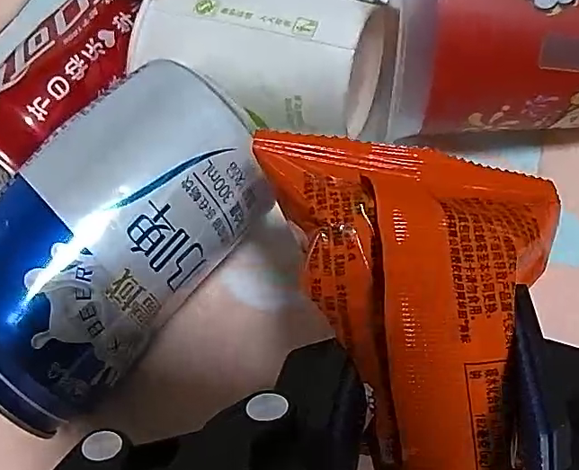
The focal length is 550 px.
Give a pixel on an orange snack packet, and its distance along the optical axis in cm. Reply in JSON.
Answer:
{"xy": [428, 291], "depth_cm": 9.3}

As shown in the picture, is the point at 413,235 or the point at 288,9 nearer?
the point at 413,235

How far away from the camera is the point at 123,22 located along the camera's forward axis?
194 millimetres

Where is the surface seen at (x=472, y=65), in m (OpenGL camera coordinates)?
(0.053, 0.050, -0.151)

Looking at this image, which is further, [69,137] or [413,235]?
[69,137]

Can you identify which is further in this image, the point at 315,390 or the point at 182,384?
the point at 182,384

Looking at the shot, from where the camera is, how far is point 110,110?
0.154m

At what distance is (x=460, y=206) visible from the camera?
103mm

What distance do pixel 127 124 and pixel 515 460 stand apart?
12.7 centimetres

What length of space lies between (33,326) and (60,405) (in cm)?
2.4

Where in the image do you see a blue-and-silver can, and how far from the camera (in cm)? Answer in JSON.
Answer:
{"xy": [104, 246], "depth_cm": 13.9}

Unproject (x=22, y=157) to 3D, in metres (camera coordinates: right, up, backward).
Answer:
(-0.094, 0.023, -0.175)

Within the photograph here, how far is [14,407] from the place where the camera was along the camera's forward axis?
131 millimetres

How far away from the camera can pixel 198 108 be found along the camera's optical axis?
0.504ft

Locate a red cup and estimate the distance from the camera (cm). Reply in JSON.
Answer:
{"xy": [545, 48], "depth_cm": 14.7}

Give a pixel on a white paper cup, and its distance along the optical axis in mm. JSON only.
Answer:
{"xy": [257, 48], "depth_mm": 181}

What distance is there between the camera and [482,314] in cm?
9.2

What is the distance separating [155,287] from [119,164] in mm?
34

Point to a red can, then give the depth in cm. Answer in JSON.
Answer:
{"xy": [50, 66], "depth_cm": 18.1}

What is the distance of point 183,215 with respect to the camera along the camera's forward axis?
0.150m

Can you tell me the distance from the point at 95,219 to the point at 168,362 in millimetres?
61

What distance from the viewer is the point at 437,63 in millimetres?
151
